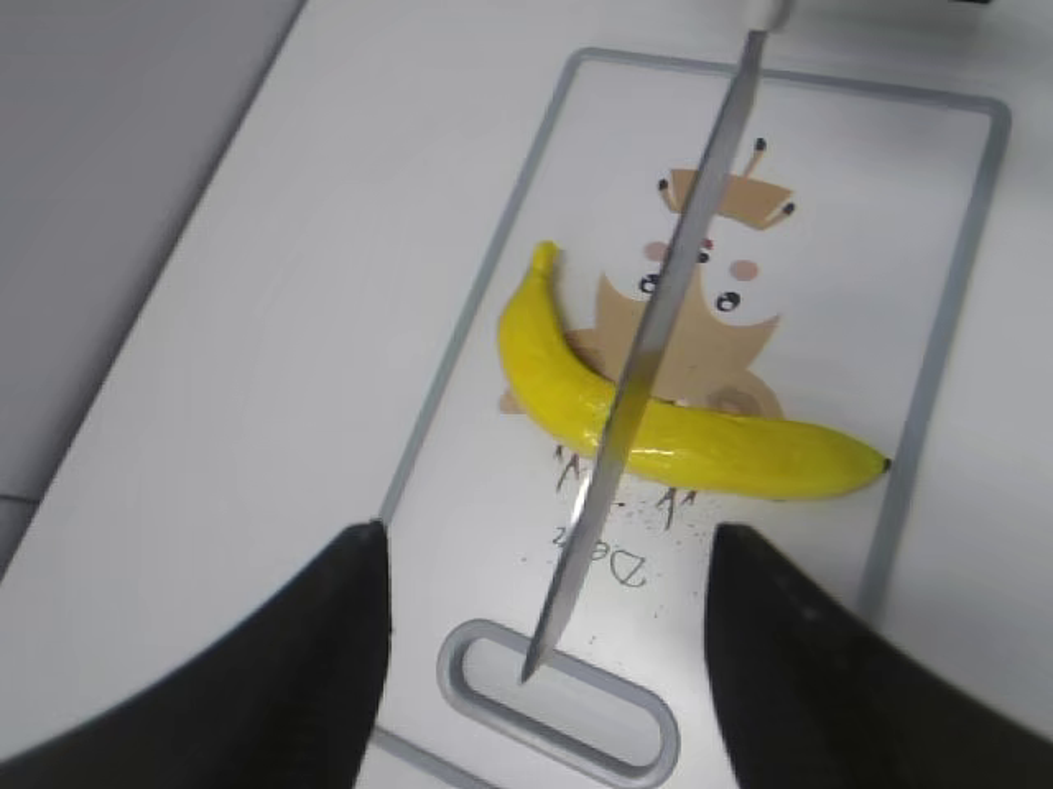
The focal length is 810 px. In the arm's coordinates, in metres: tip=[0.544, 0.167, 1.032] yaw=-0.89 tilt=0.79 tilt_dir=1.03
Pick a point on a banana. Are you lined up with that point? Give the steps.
Banana: at (685, 447)
Going straight down, the gripper lands at: (734, 657)
Gap right in the picture ≈ -0.009 m
Gap up in the picture ≈ 0.081 m
Picture right, in the arm's axes = (cos(yaw), sin(yaw)) = (cos(-0.89), sin(-0.89)) = (0.629, -0.777)
Picture up, in the arm's axes = (-sin(yaw), cos(yaw)) = (0.777, 0.629)
Move = gap right × picture right + gap up × picture up = -0.009 × (0.629, -0.777) + 0.081 × (0.777, 0.629) = (0.057, 0.058) m
Goal = tip + move = (0.544, 0.167) + (0.057, 0.058) = (0.601, 0.225) m
Distance to move = √(0.057² + 0.058²) = 0.081 m
Lined up (within 0.02 m)? 0.081 ≥ 0.02, so no
